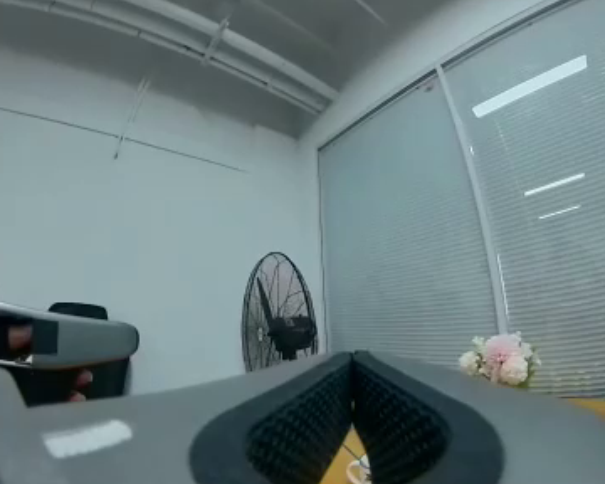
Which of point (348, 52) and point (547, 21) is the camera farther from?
Point (348, 52).
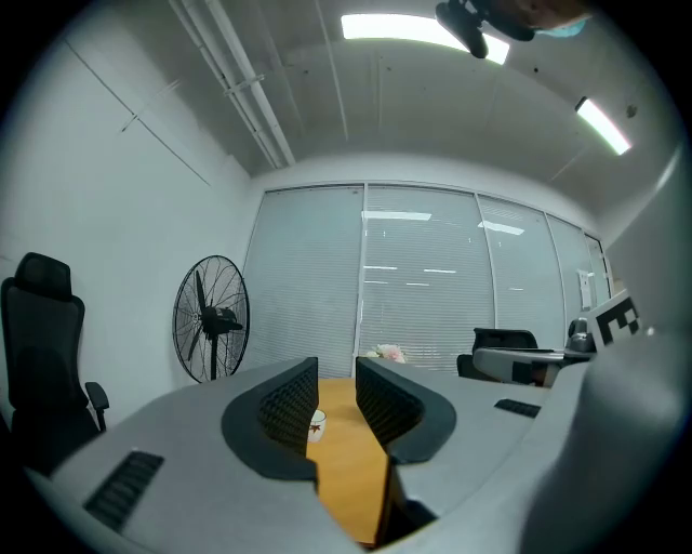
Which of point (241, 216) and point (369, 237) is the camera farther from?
Point (241, 216).
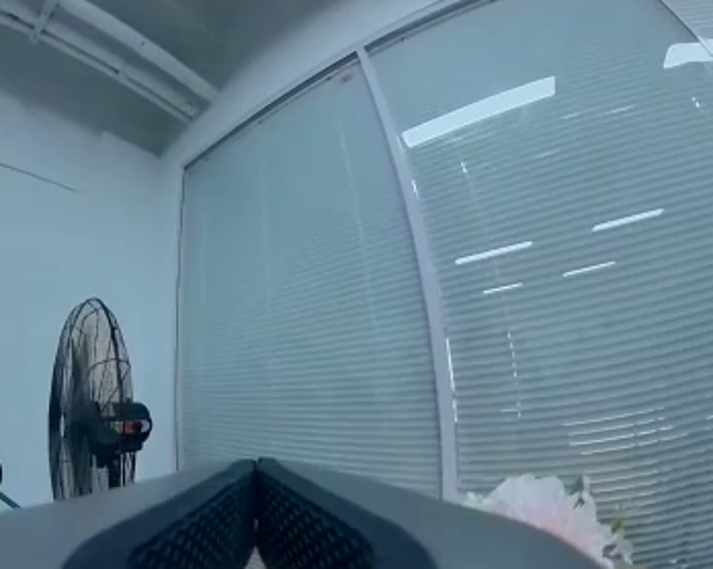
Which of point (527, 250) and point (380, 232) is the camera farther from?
Point (380, 232).
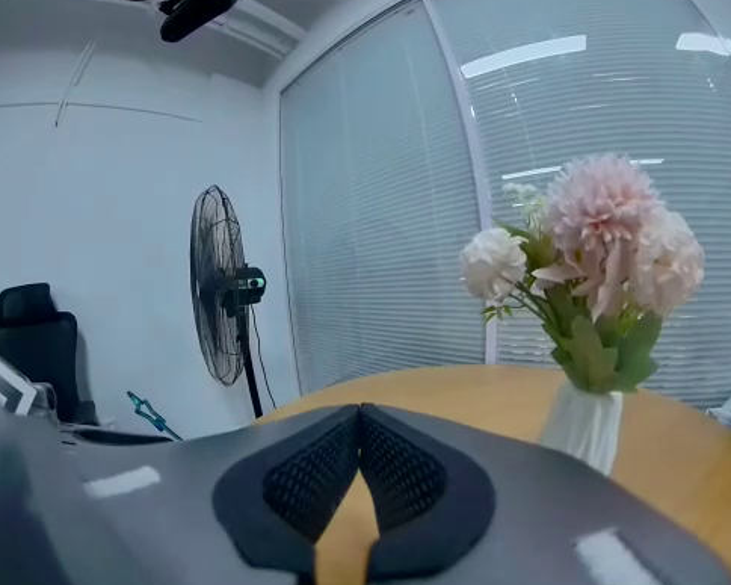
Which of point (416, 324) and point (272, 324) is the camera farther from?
Point (272, 324).
